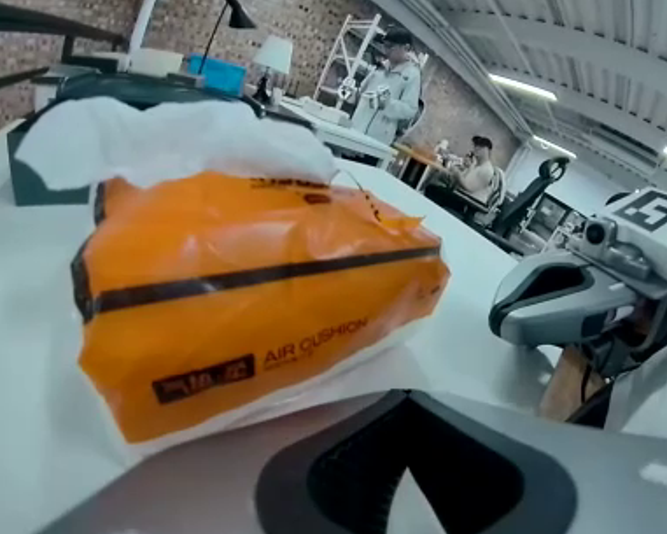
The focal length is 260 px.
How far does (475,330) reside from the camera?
0.695 feet

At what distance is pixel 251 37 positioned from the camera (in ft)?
8.527

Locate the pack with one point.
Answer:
[256,282]

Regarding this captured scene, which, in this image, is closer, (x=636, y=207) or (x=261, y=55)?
(x=636, y=207)

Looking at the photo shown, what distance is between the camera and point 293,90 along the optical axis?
318.4cm

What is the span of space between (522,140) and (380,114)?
499.3 cm

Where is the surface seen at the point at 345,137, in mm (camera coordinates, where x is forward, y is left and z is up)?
(1324, -42, 684)

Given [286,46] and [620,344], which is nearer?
[620,344]

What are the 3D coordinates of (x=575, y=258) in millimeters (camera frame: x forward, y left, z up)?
(156, -193, 6)

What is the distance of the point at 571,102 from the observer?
2.692 metres

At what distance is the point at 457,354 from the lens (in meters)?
0.179

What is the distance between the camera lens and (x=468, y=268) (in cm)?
32.4

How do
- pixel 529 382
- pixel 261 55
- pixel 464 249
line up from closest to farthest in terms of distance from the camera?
1. pixel 529 382
2. pixel 464 249
3. pixel 261 55

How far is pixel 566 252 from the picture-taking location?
0.168 m

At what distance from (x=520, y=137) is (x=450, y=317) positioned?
21.156ft

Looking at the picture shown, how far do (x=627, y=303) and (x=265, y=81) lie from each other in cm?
179.7

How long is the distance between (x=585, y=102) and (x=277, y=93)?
4681 mm

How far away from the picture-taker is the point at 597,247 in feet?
0.454
